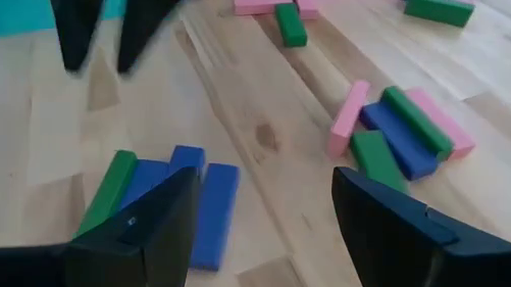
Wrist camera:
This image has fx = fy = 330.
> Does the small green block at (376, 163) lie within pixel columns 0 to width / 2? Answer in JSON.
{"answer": "no"}
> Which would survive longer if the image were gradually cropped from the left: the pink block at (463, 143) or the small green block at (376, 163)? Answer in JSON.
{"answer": "the pink block"}
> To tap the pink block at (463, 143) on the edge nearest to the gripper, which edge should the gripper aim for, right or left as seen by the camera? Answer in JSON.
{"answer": "left"}
